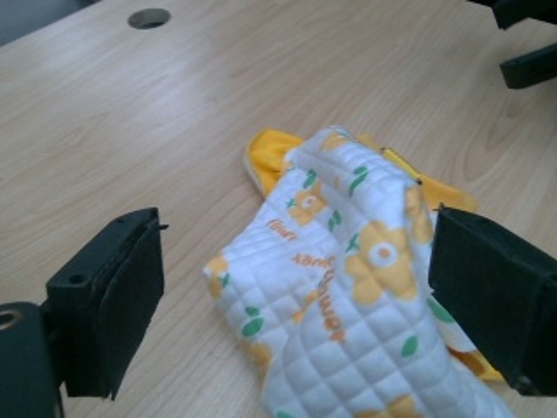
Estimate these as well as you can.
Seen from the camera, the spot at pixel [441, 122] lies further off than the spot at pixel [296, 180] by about 9.4 centimetres.
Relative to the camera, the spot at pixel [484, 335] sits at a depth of 8.2 centimetres.
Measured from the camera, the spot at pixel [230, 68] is 36.3 centimetres away.
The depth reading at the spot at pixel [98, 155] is 29.2 centimetres.
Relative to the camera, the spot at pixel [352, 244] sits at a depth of 14.5 centimetres.
